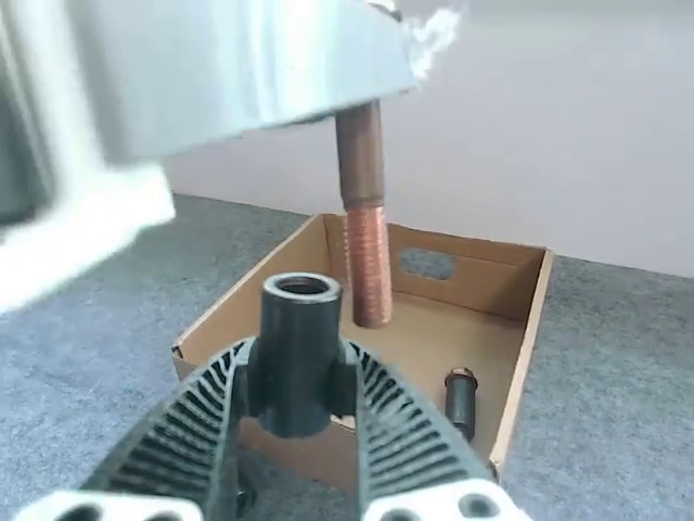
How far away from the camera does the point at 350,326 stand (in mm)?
381

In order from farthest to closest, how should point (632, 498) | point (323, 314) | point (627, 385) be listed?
point (627, 385), point (632, 498), point (323, 314)

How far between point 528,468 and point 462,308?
141mm

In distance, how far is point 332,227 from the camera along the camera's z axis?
400 millimetres

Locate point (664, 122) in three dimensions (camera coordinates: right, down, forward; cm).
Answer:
(22.5, -10.1, 35.7)

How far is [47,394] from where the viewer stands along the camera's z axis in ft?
1.184

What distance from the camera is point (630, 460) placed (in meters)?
0.271

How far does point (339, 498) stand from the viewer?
10.61 inches

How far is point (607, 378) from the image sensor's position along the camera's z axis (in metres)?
0.319

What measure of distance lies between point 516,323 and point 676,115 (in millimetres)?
187

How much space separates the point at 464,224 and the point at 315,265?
0.547 ft

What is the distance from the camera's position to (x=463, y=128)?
1.403 feet

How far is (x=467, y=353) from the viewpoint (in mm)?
347

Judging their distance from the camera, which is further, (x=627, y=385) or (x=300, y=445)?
(x=627, y=385)

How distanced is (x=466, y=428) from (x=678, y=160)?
26.0 cm

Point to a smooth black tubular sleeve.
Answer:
(298, 338)

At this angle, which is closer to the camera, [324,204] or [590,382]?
[590,382]

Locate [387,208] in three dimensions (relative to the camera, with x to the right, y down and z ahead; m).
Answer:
(0.033, -0.054, 0.507)
